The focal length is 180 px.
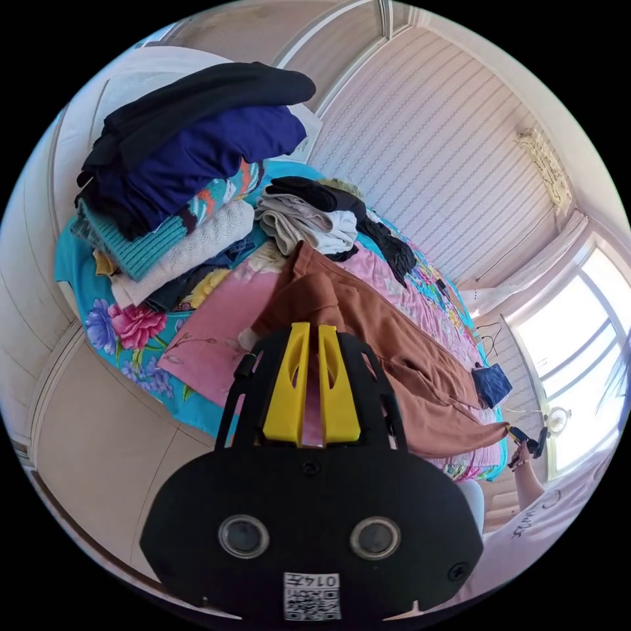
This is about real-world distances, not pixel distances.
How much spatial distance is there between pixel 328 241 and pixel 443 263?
2063 mm

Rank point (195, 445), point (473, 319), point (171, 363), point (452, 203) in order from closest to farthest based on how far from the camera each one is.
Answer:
point (171, 363), point (195, 445), point (452, 203), point (473, 319)

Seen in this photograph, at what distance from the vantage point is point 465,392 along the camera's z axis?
627mm

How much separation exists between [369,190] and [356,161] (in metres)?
0.338

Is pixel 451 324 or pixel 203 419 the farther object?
pixel 451 324

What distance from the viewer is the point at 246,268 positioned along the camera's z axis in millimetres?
381

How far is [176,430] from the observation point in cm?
53.7

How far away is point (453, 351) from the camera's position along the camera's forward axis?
0.786m

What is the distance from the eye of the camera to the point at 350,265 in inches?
24.74

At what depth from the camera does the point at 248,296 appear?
13.55 inches

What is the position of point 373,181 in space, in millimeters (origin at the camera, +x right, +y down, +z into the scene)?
(552, -1414, 1497)

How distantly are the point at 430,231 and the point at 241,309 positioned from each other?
2152mm

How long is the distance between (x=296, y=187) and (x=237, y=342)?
1.352 ft

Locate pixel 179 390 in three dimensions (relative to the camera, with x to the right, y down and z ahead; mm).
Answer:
(-222, 109, 236)

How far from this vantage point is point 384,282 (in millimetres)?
726

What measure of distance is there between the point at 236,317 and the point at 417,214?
6.818 ft

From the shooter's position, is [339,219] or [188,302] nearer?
[188,302]

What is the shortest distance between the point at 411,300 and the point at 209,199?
0.842 metres

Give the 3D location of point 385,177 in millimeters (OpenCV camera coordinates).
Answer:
(668, -1432, 1430)

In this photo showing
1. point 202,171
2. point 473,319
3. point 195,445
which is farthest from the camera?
point 473,319

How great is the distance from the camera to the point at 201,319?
0.910ft

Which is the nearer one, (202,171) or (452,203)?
(202,171)

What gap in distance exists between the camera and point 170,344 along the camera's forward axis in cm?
23.6
